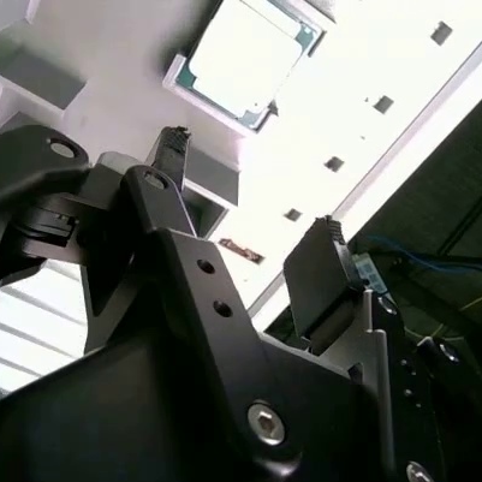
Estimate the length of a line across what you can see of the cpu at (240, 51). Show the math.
True span ≈ 4.3 cm
Edge pixels: (206, 30), (285, 80)
Apparent span = √((285 − 206)² + (80 − 30)²) = 93 px
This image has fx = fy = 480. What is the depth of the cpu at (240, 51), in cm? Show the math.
Distance = focal length × true span ÷ apparent span = 480 × 4.3 ÷ 93 = 22.2 cm
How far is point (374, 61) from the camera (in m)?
0.237
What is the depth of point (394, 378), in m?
0.096
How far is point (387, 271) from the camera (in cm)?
128.1
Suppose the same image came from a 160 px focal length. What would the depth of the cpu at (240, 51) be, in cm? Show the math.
Distance = focal length × true span ÷ apparent span = 160 × 4.3 ÷ 93 = 7.4 cm
